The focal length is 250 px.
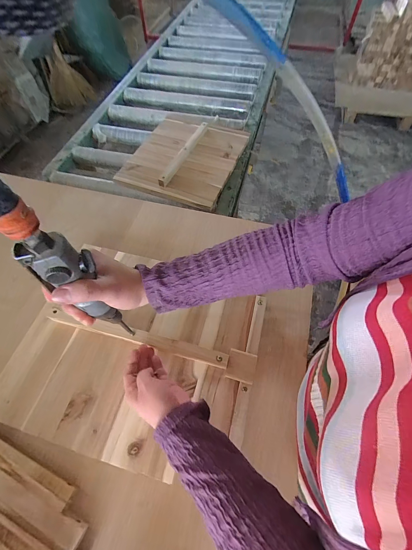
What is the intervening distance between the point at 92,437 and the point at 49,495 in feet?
0.276

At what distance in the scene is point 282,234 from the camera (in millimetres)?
315

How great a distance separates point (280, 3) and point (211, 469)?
2.298m

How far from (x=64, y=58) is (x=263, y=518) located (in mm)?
2600

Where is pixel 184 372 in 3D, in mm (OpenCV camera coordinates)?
(-37, 164, 424)

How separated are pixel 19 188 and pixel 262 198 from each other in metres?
1.483

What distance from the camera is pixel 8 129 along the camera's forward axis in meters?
1.800

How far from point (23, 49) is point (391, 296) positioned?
8.339 ft

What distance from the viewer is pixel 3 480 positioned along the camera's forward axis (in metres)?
0.361

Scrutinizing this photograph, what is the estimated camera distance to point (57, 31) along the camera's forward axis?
169.7cm

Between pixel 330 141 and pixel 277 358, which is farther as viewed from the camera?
pixel 277 358

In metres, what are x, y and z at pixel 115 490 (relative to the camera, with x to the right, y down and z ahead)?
(-0.129, 0.306, 0.356)

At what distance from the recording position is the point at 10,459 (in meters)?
0.368

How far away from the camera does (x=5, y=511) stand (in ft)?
1.105

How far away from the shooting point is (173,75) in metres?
1.186

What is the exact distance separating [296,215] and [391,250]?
1762 mm

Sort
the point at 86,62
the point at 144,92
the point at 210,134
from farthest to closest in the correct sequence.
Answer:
the point at 86,62 > the point at 144,92 > the point at 210,134

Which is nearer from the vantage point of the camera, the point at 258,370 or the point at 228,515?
the point at 228,515

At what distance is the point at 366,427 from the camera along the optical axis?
0.195 metres

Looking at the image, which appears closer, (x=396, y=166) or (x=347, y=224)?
(x=347, y=224)

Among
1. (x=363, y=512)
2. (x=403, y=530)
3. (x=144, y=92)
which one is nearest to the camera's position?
(x=403, y=530)

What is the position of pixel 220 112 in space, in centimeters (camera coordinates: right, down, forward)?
(6.4, -71.2, 109.6)

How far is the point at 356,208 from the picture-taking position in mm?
260
